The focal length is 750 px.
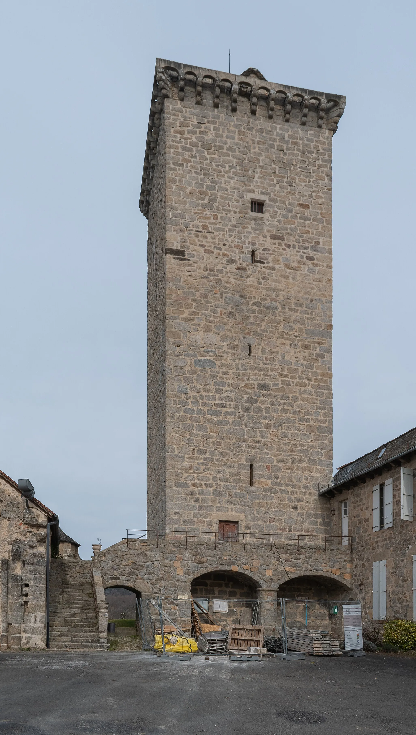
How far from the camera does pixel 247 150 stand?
2634 centimetres

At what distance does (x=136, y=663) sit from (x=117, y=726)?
6.63 meters

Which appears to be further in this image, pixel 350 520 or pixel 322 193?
pixel 322 193

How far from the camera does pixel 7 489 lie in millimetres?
18656

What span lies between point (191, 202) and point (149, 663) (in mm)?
15343

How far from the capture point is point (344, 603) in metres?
22.0

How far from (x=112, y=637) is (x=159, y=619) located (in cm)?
220

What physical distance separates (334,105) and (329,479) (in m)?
13.5

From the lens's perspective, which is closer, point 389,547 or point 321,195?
point 389,547

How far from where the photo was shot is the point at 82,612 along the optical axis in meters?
19.8

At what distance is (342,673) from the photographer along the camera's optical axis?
571 inches

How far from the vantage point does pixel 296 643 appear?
747 inches

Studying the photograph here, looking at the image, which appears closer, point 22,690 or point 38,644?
point 22,690

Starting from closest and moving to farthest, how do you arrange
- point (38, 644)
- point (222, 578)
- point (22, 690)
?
point (22, 690), point (38, 644), point (222, 578)

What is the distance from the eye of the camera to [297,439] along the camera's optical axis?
24.6 meters

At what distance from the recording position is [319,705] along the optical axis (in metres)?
10.5

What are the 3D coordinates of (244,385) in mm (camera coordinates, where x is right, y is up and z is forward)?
(1173, -585, 24500)

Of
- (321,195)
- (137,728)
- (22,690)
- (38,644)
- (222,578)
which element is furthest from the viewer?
(321,195)

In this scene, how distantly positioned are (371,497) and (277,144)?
1300 centimetres

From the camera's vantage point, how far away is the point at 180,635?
730 inches

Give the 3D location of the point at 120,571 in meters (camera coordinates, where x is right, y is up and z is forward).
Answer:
(-2.34, -5.48, 20.23)

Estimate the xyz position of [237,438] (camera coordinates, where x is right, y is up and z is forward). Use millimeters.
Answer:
(941, -2267, 23984)

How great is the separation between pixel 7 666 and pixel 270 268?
1575 cm
